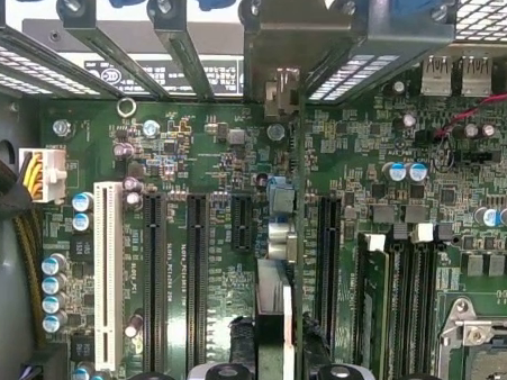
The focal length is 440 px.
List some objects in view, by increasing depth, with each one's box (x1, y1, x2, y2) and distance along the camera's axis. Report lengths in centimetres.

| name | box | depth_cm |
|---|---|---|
| white power connector | [18, 148, 67, 205] | 19.0 |
| white PCI slot | [93, 182, 124, 372] | 19.7 |
| blue capacitor | [382, 162, 407, 182] | 20.2 |
| blue capacitor | [42, 253, 66, 275] | 20.4 |
| blue capacitor | [42, 273, 66, 296] | 20.4 |
| black expansion slot | [143, 193, 168, 372] | 20.7 |
| black expansion slot | [230, 194, 253, 253] | 20.7 |
| black expansion slot | [315, 197, 342, 349] | 20.8 |
| black expansion slot | [187, 194, 209, 372] | 20.9 |

